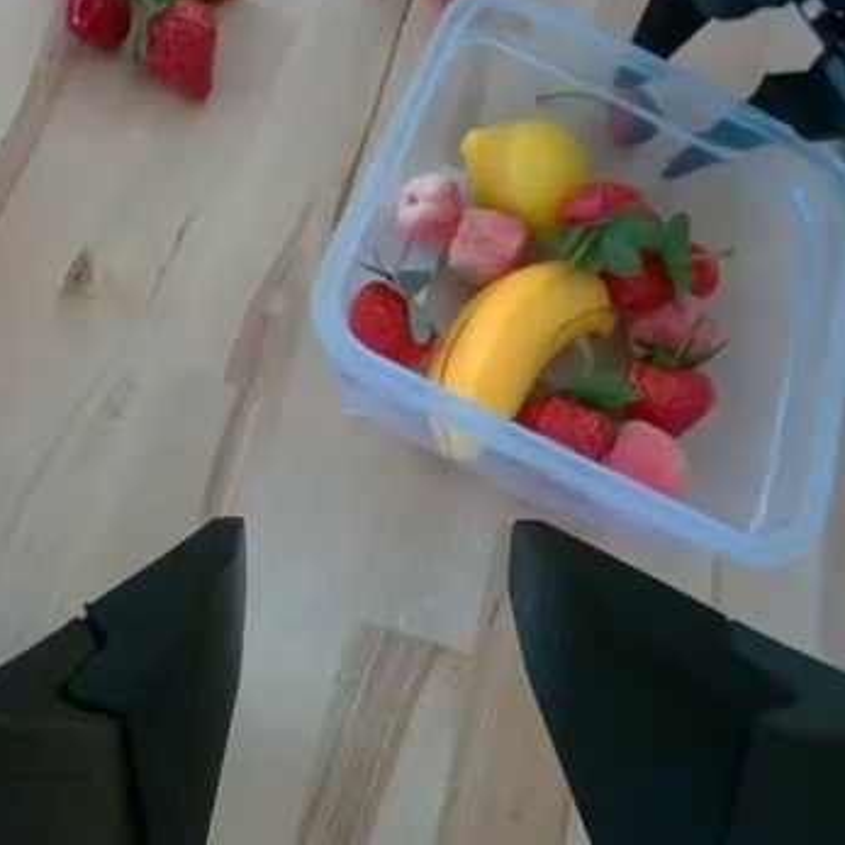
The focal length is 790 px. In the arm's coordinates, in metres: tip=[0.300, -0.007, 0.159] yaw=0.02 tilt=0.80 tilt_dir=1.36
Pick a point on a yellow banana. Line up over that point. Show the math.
Yellow banana: pixel (512, 334)
Going straight down, the gripper lands at: (230, 673)
Error right in the image ≈ 0.089 m
Error up in the image ≈ 0.109 m
Image right, in the arm's axes = (cos(yaw), sin(yaw)) = (cos(0.02), sin(0.02)) = (1.000, 0.020)
Image up, in the arm's axes = (-sin(yaw), cos(yaw)) = (-0.020, 1.000)
Move = error right × image right + error up × image up = 0.089 × (1.000, 0.020) + 0.109 × (-0.020, 1.000) = (0.087, 0.111) m
New position = tip + move = (0.300, -0.007) + (0.087, 0.111) = (0.387, 0.104) m
Length of the move = √(0.087² + 0.111²) = 0.141 m
Already lined up (within 0.02 m)? 0.141 ≥ 0.02, so no
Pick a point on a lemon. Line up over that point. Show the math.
Lemon: pixel (532, 157)
Going straight down, the gripper lands at: (230, 673)
Error right in the image ≈ 0.101 m
Error up in the image ≈ 0.182 m
Image right, in the arm's axes = (cos(yaw), sin(yaw)) = (cos(0.02), sin(0.02)) = (1.000, 0.020)
Image up, in the arm's axes = (-sin(yaw), cos(yaw)) = (-0.020, 1.000)
Move = error right × image right + error up × image up = 0.101 × (1.000, 0.020) + 0.182 × (-0.020, 1.000) = (0.097, 0.184) m
New position = tip + move = (0.300, -0.007) + (0.097, 0.184) = (0.397, 0.177) m
Length of the move = √(0.097² + 0.184²) = 0.208 m
Already lined up (within 0.02 m)? 0.208 ≥ 0.02, so no
